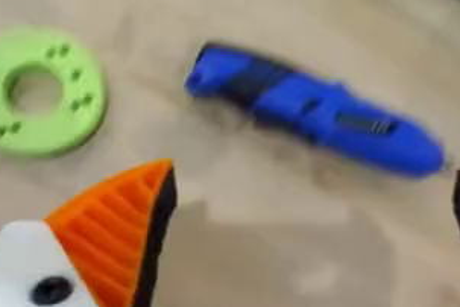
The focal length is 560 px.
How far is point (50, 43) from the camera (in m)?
0.38
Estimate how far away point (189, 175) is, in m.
0.41
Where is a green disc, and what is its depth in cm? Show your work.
Location: (25, 50)
Opposite edges: (32, 29), (32, 155)
Size in pixels = 155 - 29 = 126 px
Physical size: about 8.6 cm
Distance = focal length * physical size / size in pixels = 560 * 8.6 / 126 = 38.2 cm
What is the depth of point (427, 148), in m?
0.42
